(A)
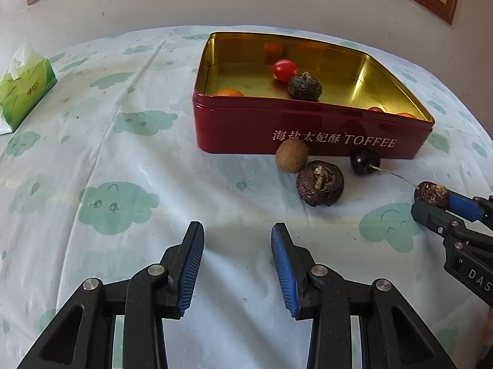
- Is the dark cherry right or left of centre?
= right
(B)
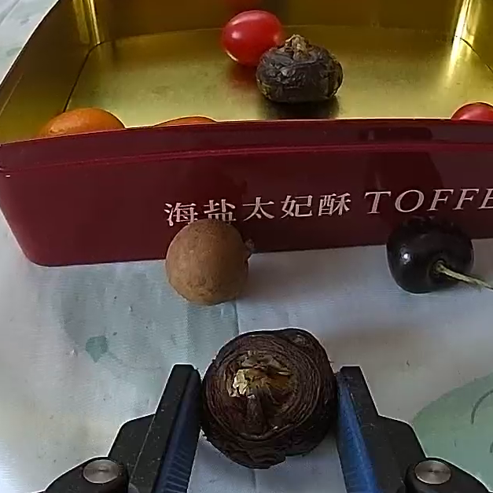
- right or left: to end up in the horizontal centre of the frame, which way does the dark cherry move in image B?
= left
